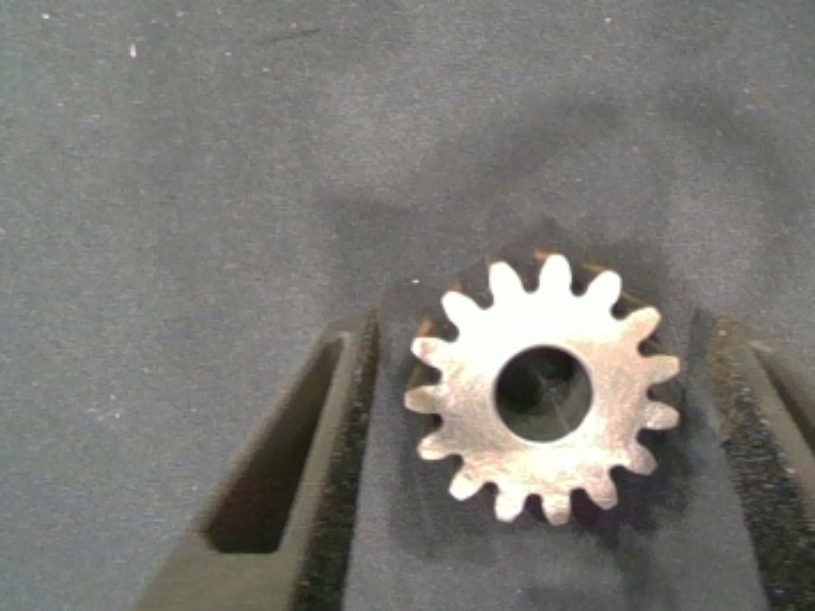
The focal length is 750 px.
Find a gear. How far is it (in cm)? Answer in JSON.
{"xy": [538, 400], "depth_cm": 13.2}
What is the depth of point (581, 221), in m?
0.134
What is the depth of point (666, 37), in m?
0.129
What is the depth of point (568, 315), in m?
0.112
